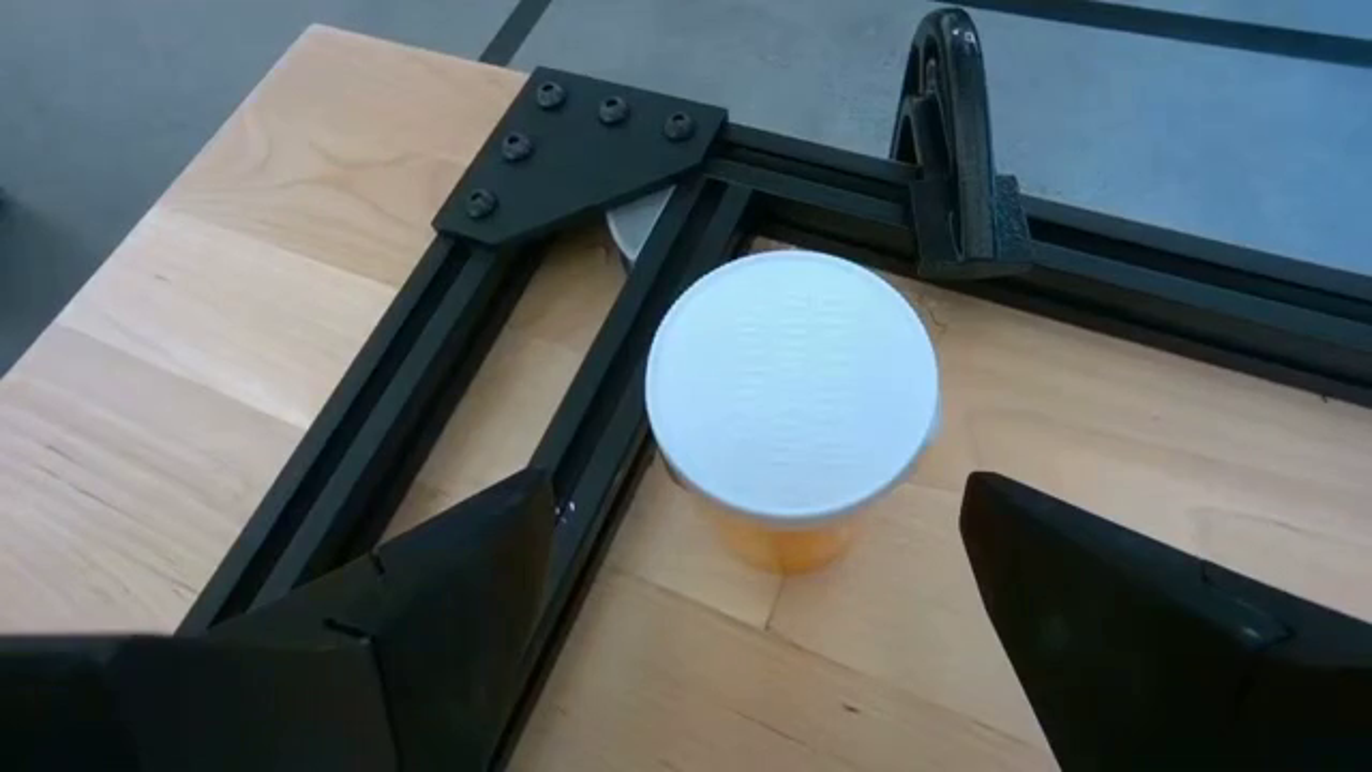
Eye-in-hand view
The black corner rail @ x=620, y=344 and the orange bottle @ x=792, y=412: distance? 0.070 meters
How much distance separates the camera from the black corner rail? 0.168 meters
Is the breadth of the orange bottle smaller than 0.03 meters? No
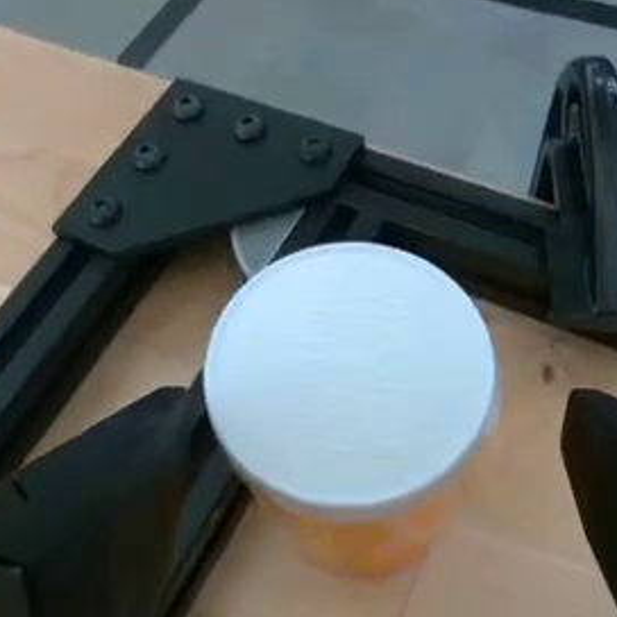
How much distance separates the camera from the white cap? 0.115 meters
Is the breadth of the white cap smaller than 0.08 meters? Yes
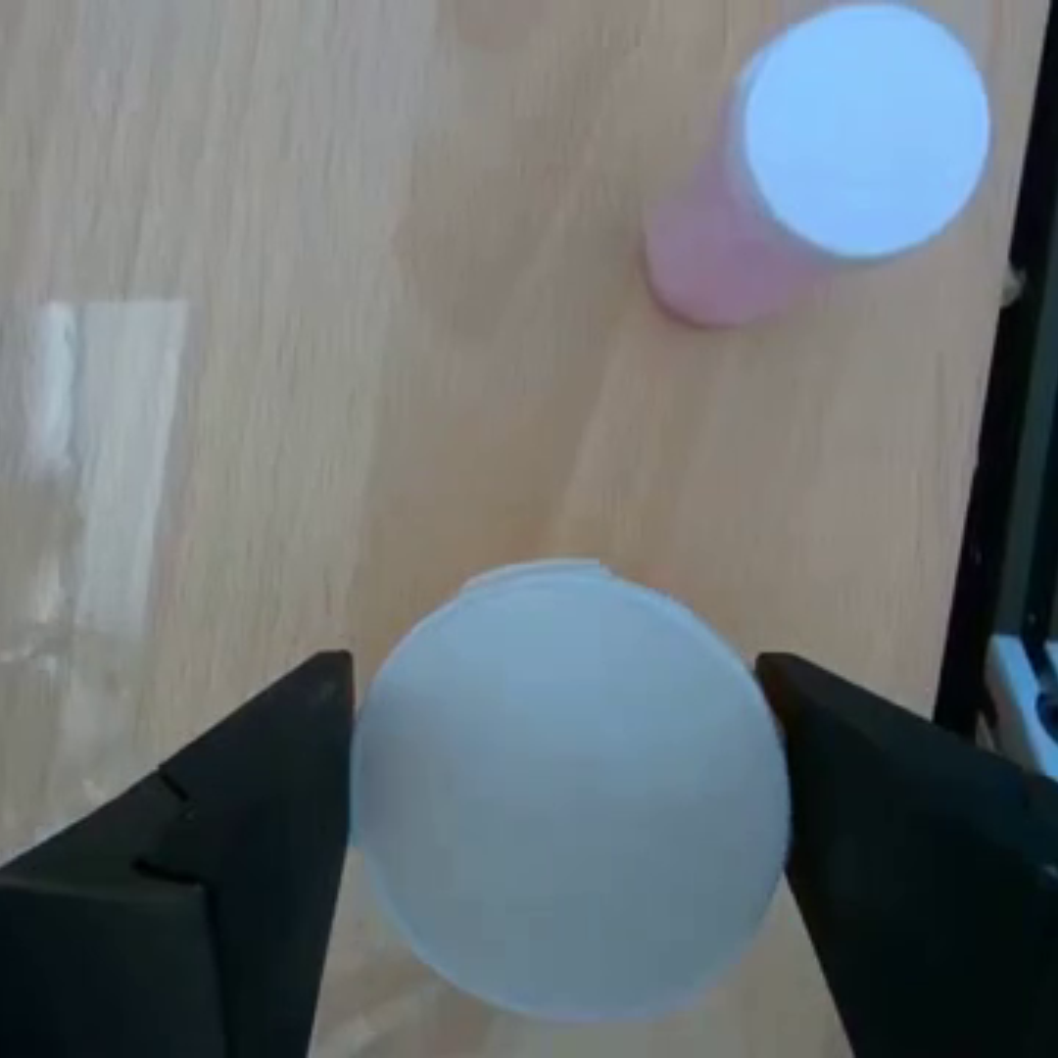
How much distance separates the camera from the white cap? 0.093 meters
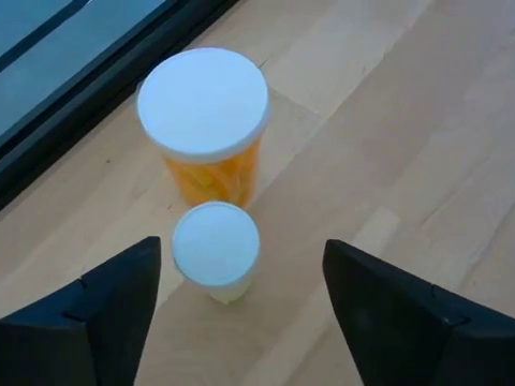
How much distance separates the camera from the small white-capped bottle @ x=217, y=249? 0.103 meters
